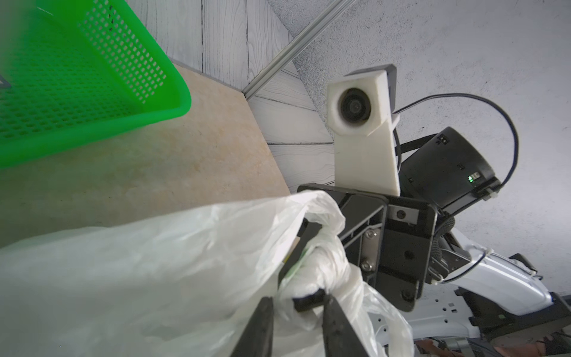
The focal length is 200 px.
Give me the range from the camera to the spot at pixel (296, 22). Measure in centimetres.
I'd estimate 64.2 cm.
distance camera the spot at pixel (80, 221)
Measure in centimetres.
Its depth is about 23.9 cm.
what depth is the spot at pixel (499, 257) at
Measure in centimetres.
It's about 28.5 cm away.
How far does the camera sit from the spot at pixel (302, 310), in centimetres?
Looks like 8.4 cm.
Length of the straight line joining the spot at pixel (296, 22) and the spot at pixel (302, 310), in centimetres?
Somewhere around 78.2 cm.
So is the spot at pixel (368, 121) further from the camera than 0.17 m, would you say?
no
